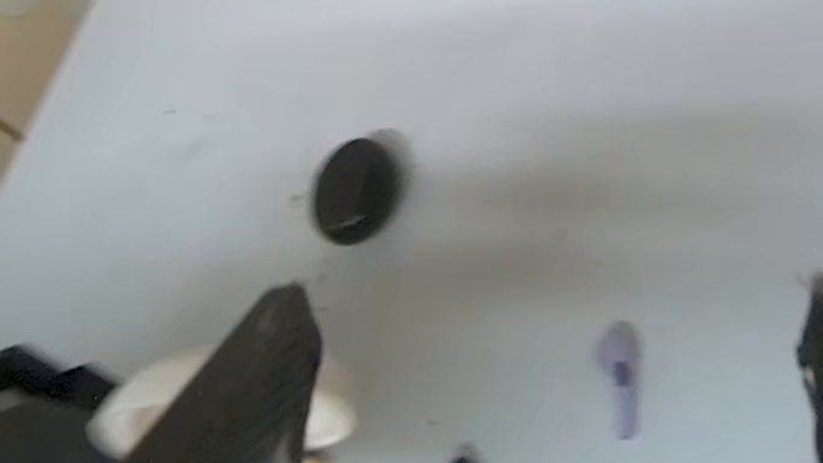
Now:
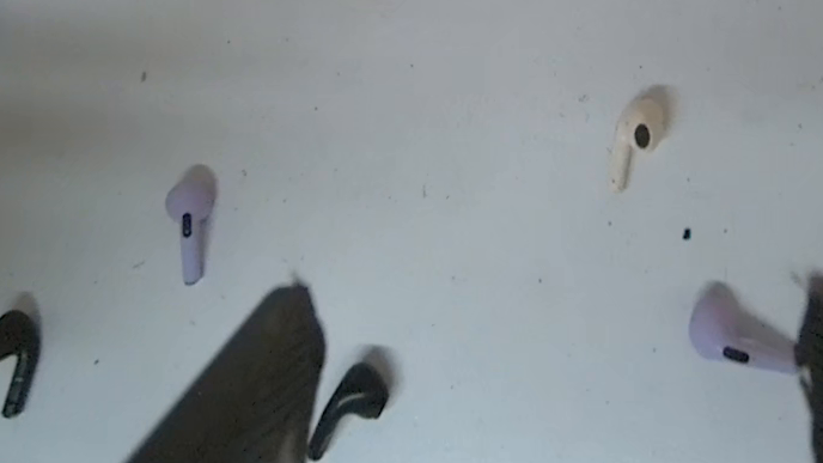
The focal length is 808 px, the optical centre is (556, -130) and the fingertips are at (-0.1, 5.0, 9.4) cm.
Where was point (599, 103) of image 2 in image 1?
out of view
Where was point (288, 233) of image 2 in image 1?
[718, 390]
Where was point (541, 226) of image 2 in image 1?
out of view
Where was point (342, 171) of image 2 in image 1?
[764, 326]
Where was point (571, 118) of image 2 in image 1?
out of view
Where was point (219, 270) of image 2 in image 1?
[651, 429]
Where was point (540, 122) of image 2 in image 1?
out of view
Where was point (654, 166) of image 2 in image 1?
out of view
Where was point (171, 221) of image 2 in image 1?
[602, 374]
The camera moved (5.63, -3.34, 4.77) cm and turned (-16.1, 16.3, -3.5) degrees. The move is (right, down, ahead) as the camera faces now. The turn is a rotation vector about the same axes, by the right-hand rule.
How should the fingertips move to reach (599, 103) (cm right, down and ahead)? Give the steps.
Match in image 1: out of view, so can't triangulate
Estimated depth ≈ 28.3 cm
Right of the camera ≈ 1.5 cm
Down from the camera ≈ 7.6 cm
Offset = (right, down, depth) - fingertips = (1.5, 7.6, 28.3) - (-0.1, 5.0, 9.4) = (1.6, 2.6, 18.9) cm
Between the fingers? no
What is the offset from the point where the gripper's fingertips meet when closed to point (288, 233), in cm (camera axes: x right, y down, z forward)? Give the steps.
Match in image 1: (718, 390)
Lens distortion: small
With the camera's turn undone = (718, 390) rotated by (16.1, -16.3, 3.5) degrees = (458, 109)
Parallax in x = 458 - 288 = 170 px
Pixels from centre = 458 - 556 = -98 px
Depth = (focal length * move right - pixels from centre * move ahead) / parallax = (808 * 5.63 - (-98) * 4.77) / 170 = (4549.04 - (-467.46)) / 170 = 5016.5 / 170 = 29.5 cm
Right of the camera ≈ -9.8 cm
Down from the camera ≈ 12.5 cm
Offset = (right, down, depth) - fingertips = (-9.8, 12.5, 29.5) - (-0.1, 5.0, 9.4) = (-9.7, 7.5, 20.1) cm
Between the fingers? no
